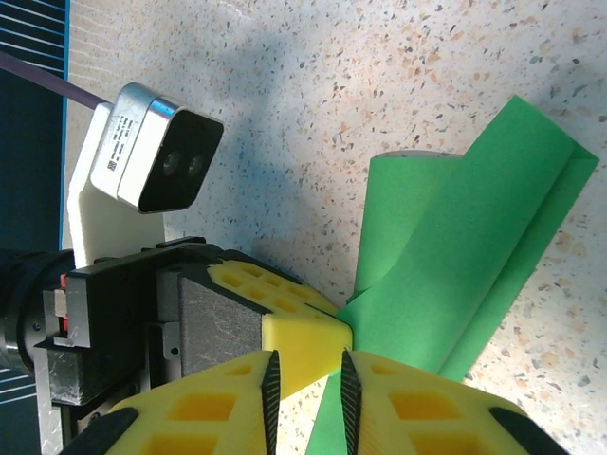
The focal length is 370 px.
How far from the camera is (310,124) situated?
0.176 meters

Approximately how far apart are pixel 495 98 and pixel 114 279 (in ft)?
0.457

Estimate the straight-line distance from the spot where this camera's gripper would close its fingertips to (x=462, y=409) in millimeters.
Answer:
40

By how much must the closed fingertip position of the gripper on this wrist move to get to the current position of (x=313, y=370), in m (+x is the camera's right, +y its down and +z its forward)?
(0.002, 0.017, 0.044)

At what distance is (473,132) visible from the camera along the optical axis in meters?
0.122

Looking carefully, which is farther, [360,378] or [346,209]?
[346,209]

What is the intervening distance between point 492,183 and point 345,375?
0.067 m

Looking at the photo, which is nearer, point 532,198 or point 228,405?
point 228,405

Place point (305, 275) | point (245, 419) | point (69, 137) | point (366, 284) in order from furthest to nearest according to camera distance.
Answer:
point (69, 137)
point (305, 275)
point (366, 284)
point (245, 419)

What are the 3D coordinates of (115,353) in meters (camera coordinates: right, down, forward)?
(-0.067, 0.043, 0.129)

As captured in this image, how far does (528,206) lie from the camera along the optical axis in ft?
0.338

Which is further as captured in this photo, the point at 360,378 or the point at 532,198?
the point at 532,198

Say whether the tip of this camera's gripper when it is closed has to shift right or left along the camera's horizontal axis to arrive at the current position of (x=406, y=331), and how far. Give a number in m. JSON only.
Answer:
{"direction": "right", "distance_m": 0.033}

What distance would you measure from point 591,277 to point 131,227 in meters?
0.162

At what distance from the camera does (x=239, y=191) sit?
21.8 centimetres

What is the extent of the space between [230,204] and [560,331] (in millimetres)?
174

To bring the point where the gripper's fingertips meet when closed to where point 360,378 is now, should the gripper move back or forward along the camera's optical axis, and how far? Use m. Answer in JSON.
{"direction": "back", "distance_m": 0.019}

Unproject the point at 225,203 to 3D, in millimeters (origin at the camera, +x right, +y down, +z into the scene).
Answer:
(-49, -17, 229)

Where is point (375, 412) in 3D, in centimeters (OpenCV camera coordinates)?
(1.2, 3.0, 6.2)

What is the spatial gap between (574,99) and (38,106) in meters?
0.700

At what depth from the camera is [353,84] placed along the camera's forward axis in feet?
0.516

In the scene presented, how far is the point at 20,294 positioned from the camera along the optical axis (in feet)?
0.513

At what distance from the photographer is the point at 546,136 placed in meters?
0.098

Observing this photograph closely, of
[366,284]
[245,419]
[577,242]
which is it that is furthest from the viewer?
[366,284]

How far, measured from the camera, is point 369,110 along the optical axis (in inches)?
5.97

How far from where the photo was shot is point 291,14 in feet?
0.609

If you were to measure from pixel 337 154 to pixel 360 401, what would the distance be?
0.383 ft
